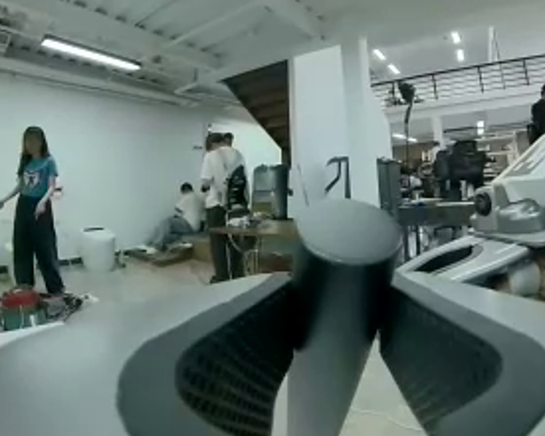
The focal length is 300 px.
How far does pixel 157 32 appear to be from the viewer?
3162 mm

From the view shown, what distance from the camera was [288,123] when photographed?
16.133 ft

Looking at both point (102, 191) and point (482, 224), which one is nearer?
point (482, 224)

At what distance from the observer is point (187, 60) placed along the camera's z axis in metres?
3.612

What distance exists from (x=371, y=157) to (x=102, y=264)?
373.4 centimetres

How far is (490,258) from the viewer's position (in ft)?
0.527

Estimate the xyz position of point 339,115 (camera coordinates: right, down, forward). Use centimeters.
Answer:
(91.8, -139.9, 390.8)

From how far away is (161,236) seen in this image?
490.9 centimetres

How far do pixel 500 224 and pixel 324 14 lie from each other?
134.34 inches

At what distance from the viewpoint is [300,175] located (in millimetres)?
3642

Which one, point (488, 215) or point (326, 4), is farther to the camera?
point (326, 4)

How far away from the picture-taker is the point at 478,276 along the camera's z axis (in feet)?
0.514

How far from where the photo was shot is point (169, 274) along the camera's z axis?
404.0 centimetres

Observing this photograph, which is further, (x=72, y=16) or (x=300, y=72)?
(x=300, y=72)

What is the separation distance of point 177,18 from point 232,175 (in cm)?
187.6

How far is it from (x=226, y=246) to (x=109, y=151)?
272.6 centimetres

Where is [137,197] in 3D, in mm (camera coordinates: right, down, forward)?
(-2225, -269, 4960)

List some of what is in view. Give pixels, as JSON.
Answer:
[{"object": "grey handle", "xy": [327, 359]}]
